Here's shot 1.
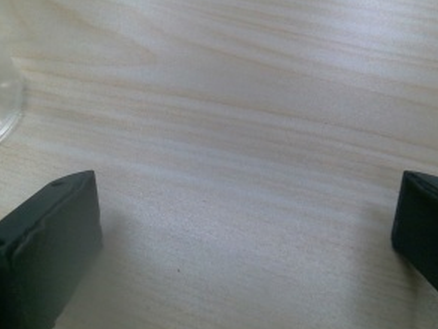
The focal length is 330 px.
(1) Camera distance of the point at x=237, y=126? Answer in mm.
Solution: 122 mm
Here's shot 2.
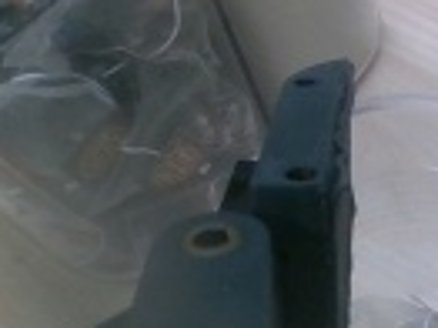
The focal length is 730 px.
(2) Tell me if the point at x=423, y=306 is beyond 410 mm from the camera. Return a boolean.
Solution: false
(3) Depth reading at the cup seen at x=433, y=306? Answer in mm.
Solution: 213 mm
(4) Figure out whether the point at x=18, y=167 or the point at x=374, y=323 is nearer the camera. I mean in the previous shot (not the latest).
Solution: the point at x=374, y=323
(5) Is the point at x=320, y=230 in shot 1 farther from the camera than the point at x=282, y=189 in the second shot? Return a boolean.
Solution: true
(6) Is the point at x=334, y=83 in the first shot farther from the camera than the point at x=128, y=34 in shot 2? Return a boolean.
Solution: false
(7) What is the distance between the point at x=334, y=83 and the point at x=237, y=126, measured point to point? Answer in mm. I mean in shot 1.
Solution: 45 mm
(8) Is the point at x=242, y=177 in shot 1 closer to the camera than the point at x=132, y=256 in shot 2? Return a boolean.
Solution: true
